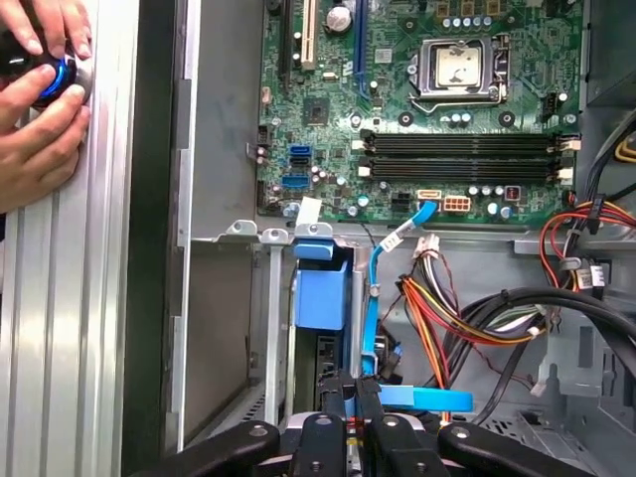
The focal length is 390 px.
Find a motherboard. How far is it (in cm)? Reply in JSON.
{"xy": [400, 103], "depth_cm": 31.2}
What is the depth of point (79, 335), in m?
0.379
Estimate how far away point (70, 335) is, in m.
0.380
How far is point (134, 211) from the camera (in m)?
0.177
